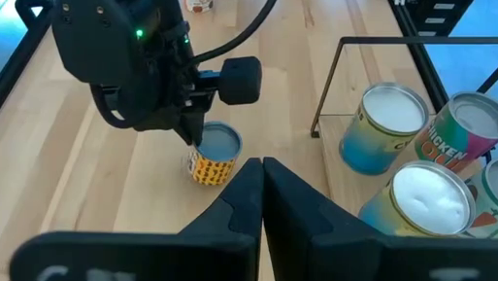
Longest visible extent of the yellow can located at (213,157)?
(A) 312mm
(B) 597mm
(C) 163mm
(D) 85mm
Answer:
(D)
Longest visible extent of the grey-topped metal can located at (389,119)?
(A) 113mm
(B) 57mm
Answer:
(A)
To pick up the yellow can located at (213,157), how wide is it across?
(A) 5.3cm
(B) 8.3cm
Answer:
(A)
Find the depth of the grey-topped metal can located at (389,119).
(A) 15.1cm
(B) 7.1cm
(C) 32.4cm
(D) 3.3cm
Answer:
(C)
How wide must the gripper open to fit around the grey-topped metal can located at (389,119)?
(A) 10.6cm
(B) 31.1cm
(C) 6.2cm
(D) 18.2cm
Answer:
(C)
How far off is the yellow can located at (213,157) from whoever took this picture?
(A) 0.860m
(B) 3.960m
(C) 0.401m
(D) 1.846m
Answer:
(C)
